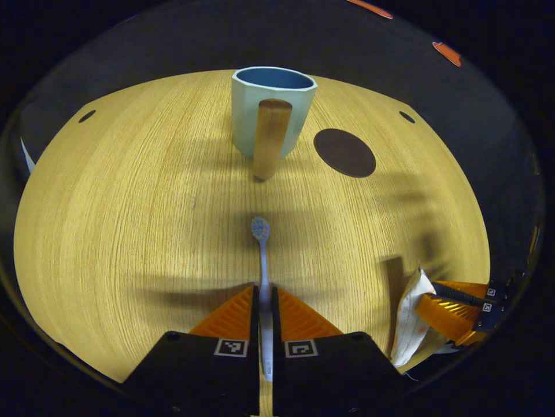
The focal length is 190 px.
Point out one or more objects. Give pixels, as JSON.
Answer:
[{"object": "cup", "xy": [272, 110]}, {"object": "toothbrush", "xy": [263, 272]}, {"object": "coaster", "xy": [344, 152]}]

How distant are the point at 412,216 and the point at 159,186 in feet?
1.118

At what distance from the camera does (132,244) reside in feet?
0.481

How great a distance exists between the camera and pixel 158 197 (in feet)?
0.573

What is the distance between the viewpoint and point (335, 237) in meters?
0.186

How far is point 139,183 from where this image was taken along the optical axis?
6.96 inches

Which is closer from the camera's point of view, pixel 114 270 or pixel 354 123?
pixel 114 270

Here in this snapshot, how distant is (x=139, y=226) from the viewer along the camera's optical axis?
156 mm

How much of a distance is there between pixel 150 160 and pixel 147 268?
153 mm

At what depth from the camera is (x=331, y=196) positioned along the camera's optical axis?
0.208m

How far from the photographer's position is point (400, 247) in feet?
0.644

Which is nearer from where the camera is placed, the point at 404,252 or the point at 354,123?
the point at 404,252

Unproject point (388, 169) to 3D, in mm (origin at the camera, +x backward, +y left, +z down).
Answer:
(-250, -176, -70)

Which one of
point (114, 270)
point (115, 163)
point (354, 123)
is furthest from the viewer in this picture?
point (354, 123)

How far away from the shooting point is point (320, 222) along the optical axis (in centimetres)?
19.1

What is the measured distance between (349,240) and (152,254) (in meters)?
0.206

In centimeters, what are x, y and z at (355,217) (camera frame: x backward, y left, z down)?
(-20.0, -9.0, 1.1)

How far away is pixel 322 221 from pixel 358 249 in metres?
0.054
